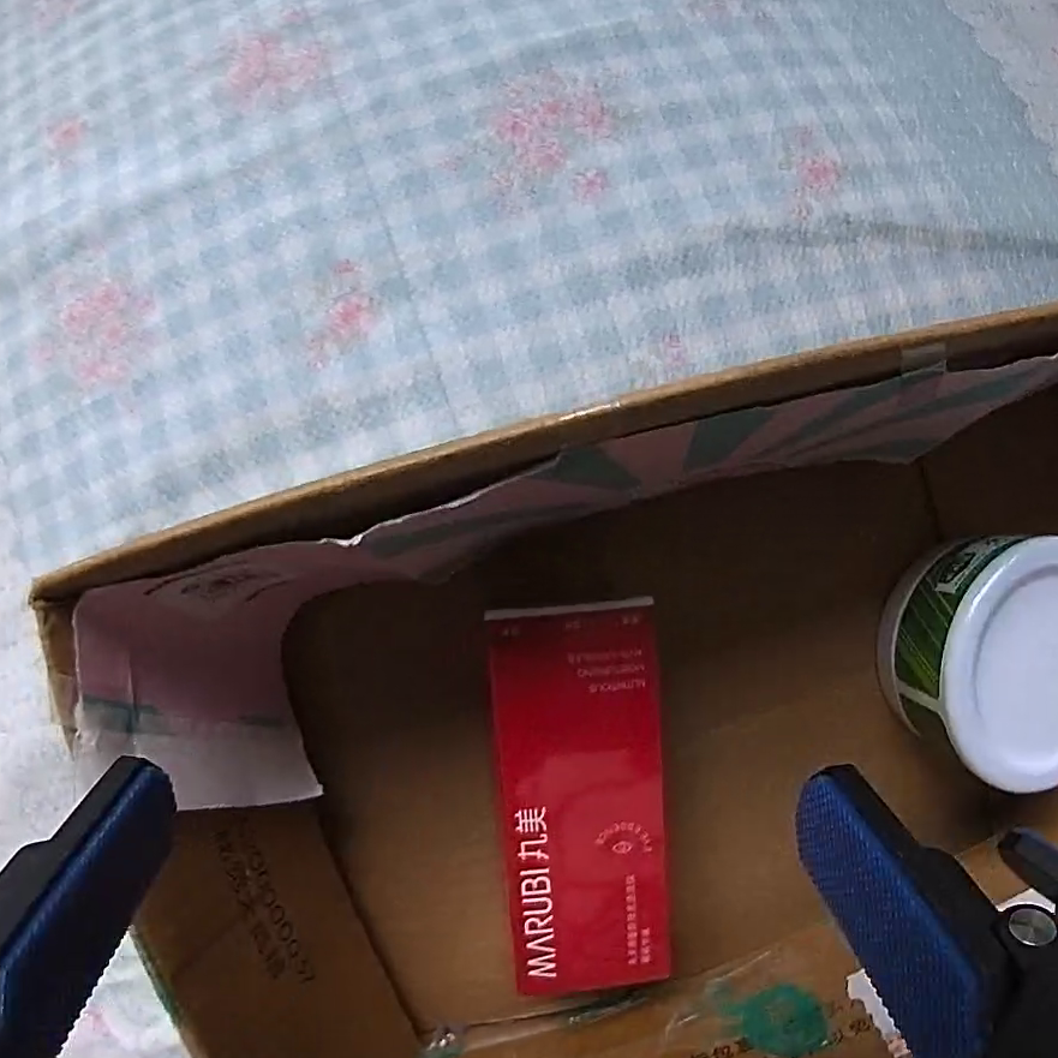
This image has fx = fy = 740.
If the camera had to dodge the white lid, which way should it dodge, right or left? Left.
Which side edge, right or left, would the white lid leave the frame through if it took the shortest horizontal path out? Right.
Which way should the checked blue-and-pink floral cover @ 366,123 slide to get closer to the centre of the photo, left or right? Right.
